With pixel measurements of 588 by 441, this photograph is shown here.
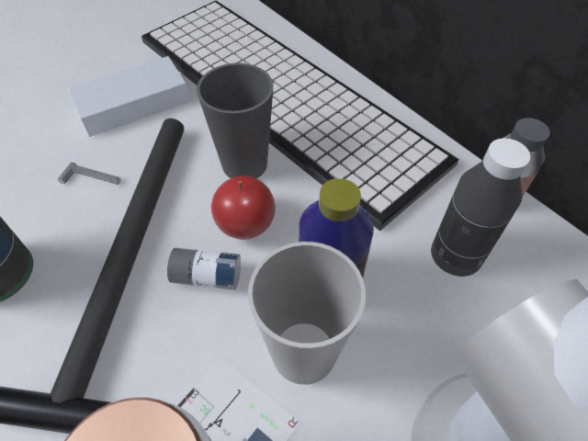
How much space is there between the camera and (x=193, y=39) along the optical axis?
660 millimetres

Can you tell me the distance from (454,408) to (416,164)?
25.8 centimetres

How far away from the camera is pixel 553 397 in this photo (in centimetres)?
21.9

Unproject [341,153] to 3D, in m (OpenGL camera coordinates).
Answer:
(0.052, 0.073, -0.533)

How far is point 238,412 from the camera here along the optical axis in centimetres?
39.1

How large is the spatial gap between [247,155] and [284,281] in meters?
0.169

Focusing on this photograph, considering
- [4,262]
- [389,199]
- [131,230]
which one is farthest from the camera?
[389,199]

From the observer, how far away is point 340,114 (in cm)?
56.9

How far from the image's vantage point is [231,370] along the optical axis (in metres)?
0.411

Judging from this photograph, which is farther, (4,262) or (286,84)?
(286,84)

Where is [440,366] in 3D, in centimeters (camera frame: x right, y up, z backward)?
(12.5, -12.4, -41.4)

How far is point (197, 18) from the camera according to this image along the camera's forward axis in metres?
0.683

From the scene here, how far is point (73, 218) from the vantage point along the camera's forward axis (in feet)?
1.654

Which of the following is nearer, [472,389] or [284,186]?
[472,389]

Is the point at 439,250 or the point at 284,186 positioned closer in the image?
the point at 439,250

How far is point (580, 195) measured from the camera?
823 mm

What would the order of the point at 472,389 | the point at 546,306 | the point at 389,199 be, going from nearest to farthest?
the point at 546,306 < the point at 472,389 < the point at 389,199

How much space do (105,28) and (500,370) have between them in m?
0.687

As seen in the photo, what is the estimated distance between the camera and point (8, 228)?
43.2cm

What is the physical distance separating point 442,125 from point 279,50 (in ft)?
1.573

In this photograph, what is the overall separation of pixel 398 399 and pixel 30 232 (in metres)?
0.389

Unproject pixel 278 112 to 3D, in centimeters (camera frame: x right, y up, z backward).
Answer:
(-1.8, 12.7, -57.1)

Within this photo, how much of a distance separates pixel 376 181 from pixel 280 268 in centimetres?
19.4
